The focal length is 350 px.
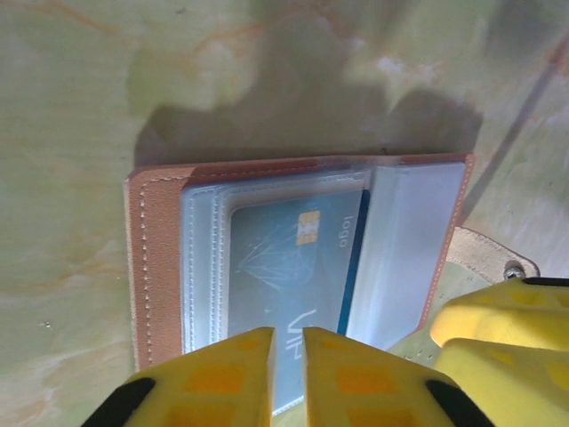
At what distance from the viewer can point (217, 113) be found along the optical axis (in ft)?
0.302

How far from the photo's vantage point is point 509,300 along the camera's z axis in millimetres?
117

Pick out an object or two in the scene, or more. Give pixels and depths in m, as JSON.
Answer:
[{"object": "teal credit card", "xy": [285, 258], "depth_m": 0.108}]

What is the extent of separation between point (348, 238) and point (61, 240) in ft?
0.278

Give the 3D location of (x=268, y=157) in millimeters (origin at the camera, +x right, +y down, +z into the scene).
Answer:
(-5, -17, 107)

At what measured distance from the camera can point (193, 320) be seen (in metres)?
0.099

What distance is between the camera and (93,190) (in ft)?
0.265

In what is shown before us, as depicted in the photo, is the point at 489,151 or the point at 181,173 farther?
the point at 489,151

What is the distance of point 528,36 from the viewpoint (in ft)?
0.575

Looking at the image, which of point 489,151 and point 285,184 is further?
point 489,151

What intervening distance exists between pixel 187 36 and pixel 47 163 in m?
0.042

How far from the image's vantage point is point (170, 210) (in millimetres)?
87

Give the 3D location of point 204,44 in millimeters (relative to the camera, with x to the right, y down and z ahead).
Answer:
(-20, -41, 84)

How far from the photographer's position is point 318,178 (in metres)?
0.107

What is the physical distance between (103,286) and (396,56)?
120mm

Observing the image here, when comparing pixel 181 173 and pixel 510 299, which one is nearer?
pixel 181 173

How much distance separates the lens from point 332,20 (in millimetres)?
103

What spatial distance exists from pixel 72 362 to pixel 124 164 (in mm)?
55
